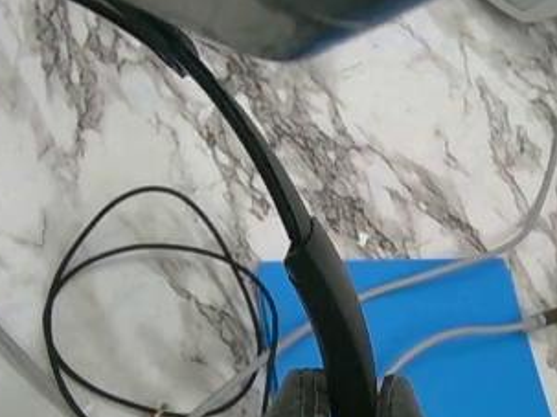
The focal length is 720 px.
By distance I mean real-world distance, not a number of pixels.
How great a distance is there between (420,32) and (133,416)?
0.289 metres

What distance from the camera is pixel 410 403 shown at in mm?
116

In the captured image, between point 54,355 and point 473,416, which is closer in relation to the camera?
point 54,355

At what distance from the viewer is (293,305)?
0.352 meters

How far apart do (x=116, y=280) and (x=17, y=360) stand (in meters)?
0.053

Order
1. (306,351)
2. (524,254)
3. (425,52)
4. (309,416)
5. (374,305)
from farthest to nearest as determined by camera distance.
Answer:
1. (425,52)
2. (524,254)
3. (374,305)
4. (306,351)
5. (309,416)

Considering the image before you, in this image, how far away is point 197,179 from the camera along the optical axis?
36.5cm

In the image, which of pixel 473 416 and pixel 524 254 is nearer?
pixel 473 416

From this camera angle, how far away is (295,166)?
0.388m

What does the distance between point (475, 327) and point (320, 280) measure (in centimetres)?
28.6

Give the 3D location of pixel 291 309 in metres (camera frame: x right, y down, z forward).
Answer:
(0.006, 0.049, 0.351)

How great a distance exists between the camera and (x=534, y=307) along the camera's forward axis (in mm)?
411

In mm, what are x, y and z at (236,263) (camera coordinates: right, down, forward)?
(-20, 27, 355)

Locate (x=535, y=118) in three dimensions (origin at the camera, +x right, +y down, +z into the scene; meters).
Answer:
(0.171, -0.061, 0.471)

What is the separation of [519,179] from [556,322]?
0.094m

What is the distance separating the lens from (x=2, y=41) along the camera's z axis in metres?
0.356

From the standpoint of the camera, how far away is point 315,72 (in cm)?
41.5

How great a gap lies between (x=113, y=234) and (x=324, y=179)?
0.376ft

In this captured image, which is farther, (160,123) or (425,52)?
(425,52)

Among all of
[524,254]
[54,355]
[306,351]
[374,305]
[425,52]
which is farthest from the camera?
[425,52]

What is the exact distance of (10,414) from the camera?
0.297 m

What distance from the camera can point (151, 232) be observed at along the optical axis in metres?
0.347

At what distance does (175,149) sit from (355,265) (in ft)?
0.347
